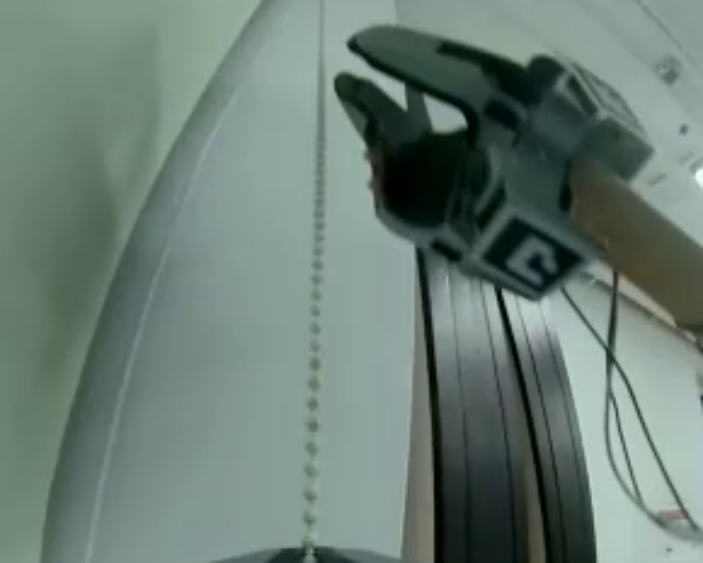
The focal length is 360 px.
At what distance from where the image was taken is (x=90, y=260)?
0.213 meters

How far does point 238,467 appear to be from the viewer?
0.664ft

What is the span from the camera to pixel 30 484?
0.138 m

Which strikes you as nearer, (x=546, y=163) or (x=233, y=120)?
(x=546, y=163)

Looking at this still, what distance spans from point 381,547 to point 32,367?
252mm

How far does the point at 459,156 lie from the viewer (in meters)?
0.240

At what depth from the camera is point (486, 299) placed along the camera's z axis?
0.632 metres

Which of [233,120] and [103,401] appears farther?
[233,120]

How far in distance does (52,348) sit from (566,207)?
0.301 metres

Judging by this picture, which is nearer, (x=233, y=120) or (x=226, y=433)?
(x=226, y=433)

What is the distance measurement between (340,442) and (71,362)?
0.189m

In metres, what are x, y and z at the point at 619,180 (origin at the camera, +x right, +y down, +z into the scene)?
(0.154, -0.063, 0.195)

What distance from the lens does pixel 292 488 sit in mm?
207

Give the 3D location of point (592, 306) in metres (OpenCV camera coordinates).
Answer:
(1.696, 0.115, 2.404)

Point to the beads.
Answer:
(316,277)

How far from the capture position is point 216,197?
0.998ft

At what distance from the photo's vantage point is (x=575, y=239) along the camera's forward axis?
18.6cm

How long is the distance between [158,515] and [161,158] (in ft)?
0.947
